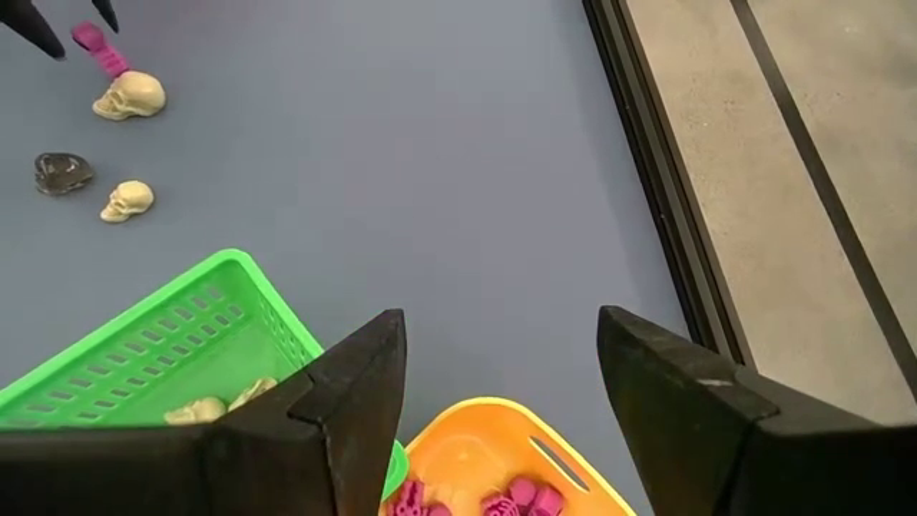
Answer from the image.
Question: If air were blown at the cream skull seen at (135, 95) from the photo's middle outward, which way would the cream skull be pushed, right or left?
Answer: left

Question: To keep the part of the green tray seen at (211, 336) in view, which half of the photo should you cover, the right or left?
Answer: right

